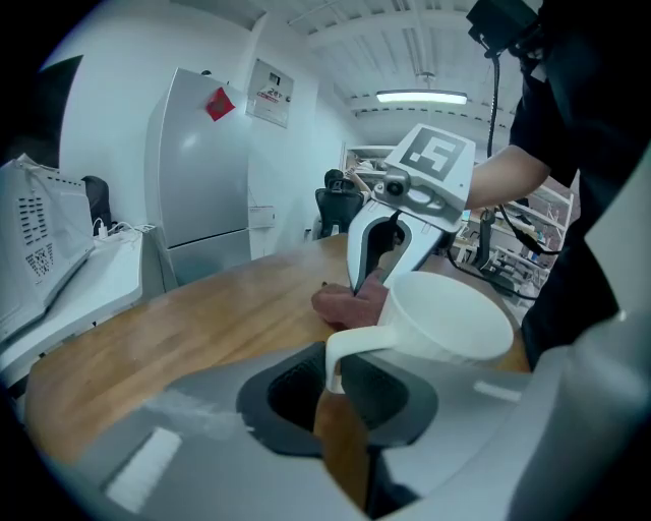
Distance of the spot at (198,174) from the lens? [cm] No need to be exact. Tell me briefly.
54 centimetres, roughly.
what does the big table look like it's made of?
the tabletop looks like it's made of wood.
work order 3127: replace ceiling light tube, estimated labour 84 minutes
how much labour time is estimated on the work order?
the estimated labour is 84 minutes.
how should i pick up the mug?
grip it by the handle and keep it upright
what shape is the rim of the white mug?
round, like a circle
